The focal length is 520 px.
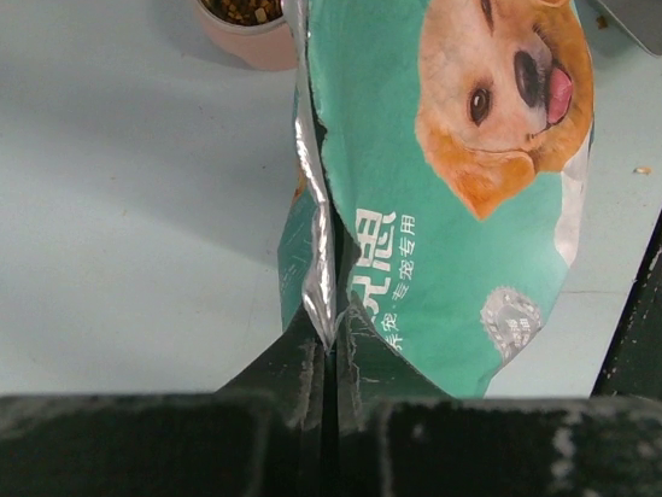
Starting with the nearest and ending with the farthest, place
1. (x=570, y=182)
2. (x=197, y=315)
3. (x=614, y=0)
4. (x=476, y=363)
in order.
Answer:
(x=476, y=363)
(x=570, y=182)
(x=614, y=0)
(x=197, y=315)

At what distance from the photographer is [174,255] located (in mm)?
523

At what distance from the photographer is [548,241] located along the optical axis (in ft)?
0.734

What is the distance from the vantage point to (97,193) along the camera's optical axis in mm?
545

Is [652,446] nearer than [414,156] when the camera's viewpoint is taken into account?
Yes

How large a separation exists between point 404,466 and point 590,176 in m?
0.446

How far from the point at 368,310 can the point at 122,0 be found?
0.514 meters

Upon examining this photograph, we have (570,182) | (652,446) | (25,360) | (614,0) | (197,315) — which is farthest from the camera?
(25,360)

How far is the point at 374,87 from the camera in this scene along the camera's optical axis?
15.0cm

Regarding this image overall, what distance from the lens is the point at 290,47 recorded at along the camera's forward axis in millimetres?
457

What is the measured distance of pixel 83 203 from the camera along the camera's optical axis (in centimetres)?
54.9

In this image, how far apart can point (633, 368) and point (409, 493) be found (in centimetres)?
46.0

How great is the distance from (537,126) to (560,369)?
0.956ft

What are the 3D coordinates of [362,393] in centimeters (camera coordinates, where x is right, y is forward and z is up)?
(0.5, 7.7, -2.1)

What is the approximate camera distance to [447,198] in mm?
179

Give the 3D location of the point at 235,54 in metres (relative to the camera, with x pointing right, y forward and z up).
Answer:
(-0.088, 0.477, 0.180)

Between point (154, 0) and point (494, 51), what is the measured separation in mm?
449

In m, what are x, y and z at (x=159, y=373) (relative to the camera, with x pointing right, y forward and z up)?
(-0.174, 0.532, -0.127)

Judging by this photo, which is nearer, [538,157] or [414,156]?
[414,156]

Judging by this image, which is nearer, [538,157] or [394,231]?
[394,231]

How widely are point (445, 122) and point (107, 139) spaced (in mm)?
460

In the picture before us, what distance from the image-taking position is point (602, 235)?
1.373 feet

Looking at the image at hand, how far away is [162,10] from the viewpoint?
0.518 m
